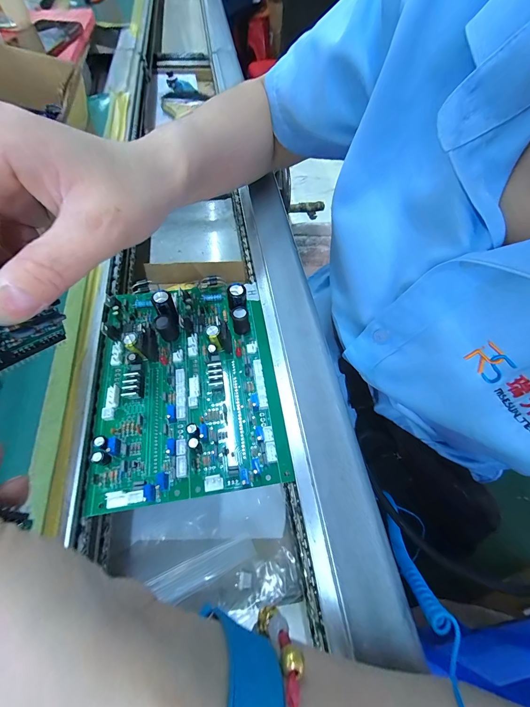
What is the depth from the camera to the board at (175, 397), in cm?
21.8
